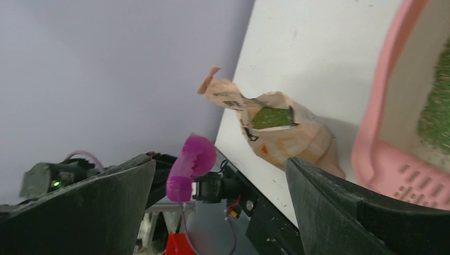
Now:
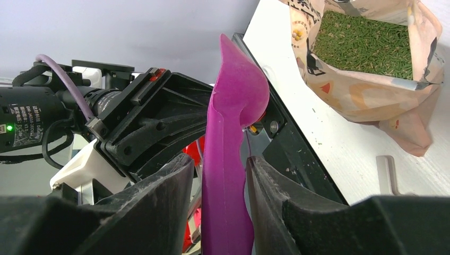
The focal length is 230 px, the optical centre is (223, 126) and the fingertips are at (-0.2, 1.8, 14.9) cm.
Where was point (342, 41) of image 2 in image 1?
[271, 124]
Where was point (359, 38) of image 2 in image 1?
[279, 121]
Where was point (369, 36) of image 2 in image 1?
[284, 119]
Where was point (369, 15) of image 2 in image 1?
[271, 104]
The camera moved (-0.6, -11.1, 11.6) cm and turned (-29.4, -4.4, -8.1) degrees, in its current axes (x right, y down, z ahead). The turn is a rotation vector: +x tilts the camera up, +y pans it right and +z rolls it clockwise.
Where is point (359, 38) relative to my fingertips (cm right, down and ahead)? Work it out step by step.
Match in image 1: (279, 121)
Lens distortion: small
Corrected for the turn = (279, 121) rotated by (29.4, 4.4, 8.1) degrees = (318, 0)
Shift in x = 318 − 359 = -41 px
Pixels from centre = 318 − 223 = 95 px
Depth = (focal length × move right − pixels from centre × move ahead) / shift = (230 × (-0.6) − 95 × 11.6) / (-41) = (-138 − 1102) / (-41) = -1240 / (-41) = 30.2 cm
Right of the camera ≈ 18.2 cm
Down from the camera ≈ -11.7 cm
Offset = (right, down, depth) − fingertips = (18.2, -11.7, 30.2) − (-0.2, 1.8, 14.9) = (18.4, -13.5, 15.3) cm
If I closed now, would that point be between the fingertips? no
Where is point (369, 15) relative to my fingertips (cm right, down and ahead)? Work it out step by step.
Match in image 1: (271, 104)
Lens distortion: small
Corrected for the turn = (271, 104) rotated by (29.4, 4.4, 8.1) degrees = (315, -25)
Shift in x = 315 − 369 = -54 px
Pixels from centre = 315 − 223 = 92 px
Depth = (focal length × move right − pixels from centre × move ahead) / shift = (230 × (-0.6) − 92 × 11.6) / (-54) = (-138 − 1067.2) / (-54) = -1205.2 / (-54) = 22.3 cm
Right of the camera ≈ 14.3 cm
Down from the camera ≈ -11.0 cm
Offset = (right, down, depth) − fingertips = (14.3, -11.0, 22.3) − (-0.2, 1.8, 14.9) = (14.5, -12.8, 7.4) cm
If I closed now, would that point be between the fingertips? no
